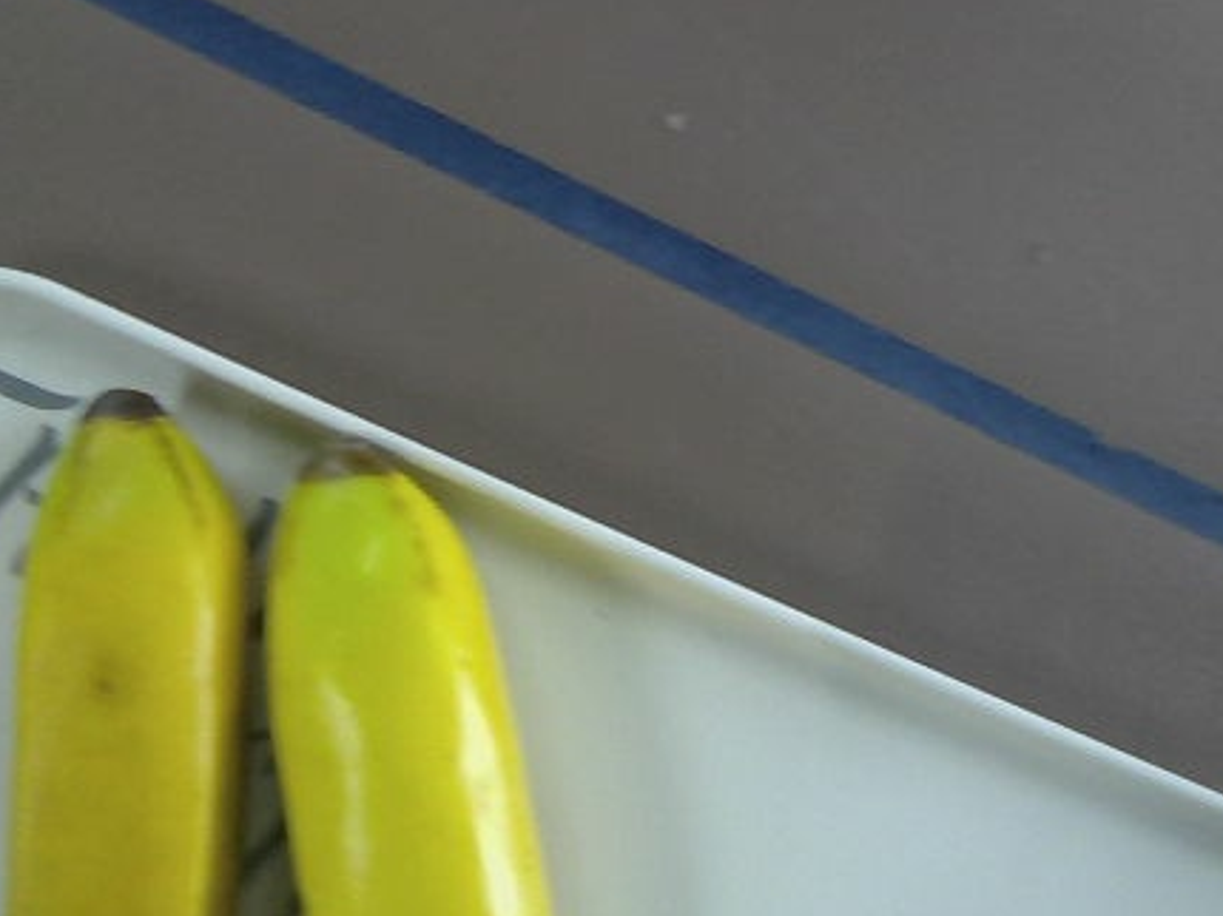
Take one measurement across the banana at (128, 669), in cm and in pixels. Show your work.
Real span ~ 3.3 cm
Edge pixels: (17, 664), (239, 675)
Apparent span = sqrt((239 - 17)**2 + (675 - 664)**2) = 222 px
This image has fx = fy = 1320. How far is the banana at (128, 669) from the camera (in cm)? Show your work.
Distance from the camera = focal length * real span / apparent span = 1320 * 3.3 / 222 = 19.6 cm
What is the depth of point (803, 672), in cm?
24.7
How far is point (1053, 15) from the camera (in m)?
0.271
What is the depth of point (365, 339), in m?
0.241
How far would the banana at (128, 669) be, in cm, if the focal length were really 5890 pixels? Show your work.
Distance from the camera = focal length * real span / apparent span = 5890 * 3.3 / 222 = 87.6 cm
